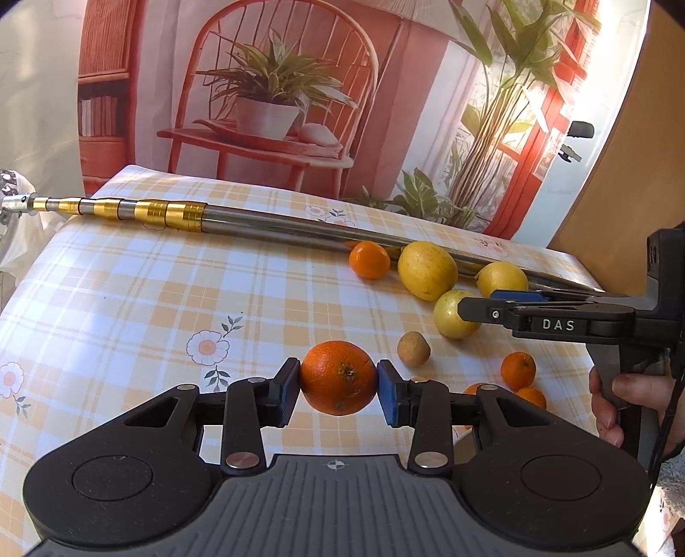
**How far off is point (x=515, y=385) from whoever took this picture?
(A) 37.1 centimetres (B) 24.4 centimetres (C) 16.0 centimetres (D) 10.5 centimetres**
(B)

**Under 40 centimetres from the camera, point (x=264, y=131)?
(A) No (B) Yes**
(A)

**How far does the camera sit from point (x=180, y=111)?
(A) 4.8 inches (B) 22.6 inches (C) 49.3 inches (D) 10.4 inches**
(B)

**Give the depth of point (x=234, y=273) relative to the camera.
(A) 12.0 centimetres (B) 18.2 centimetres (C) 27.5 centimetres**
(C)

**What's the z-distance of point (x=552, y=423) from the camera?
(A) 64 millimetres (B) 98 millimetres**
(A)

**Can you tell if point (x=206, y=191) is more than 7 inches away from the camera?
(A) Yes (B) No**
(A)

